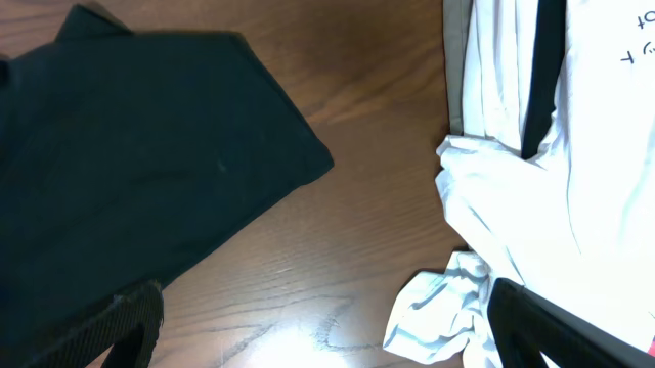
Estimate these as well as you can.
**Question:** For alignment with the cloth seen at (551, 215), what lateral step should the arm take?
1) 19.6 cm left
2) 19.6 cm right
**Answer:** 2)

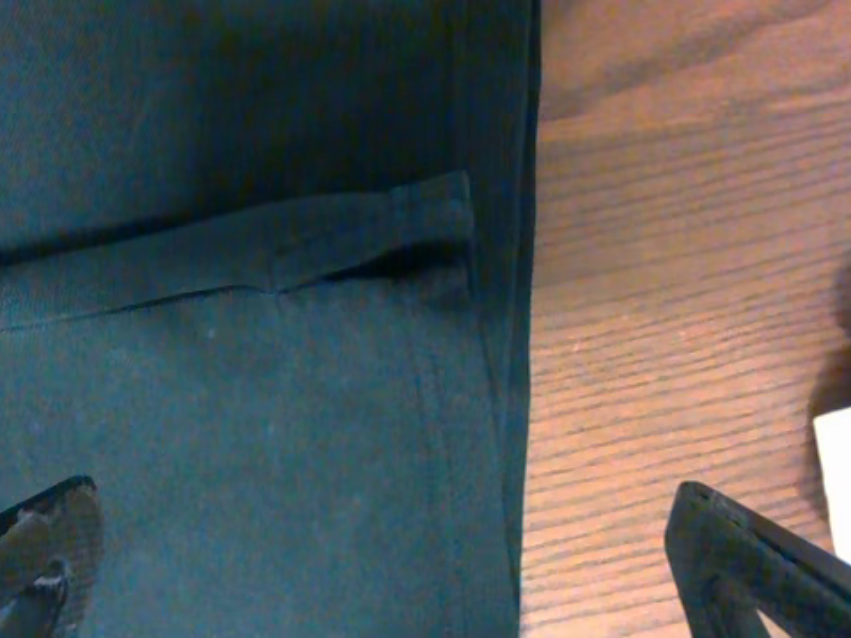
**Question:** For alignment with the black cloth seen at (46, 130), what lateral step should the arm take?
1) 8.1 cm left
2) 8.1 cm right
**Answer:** 1)

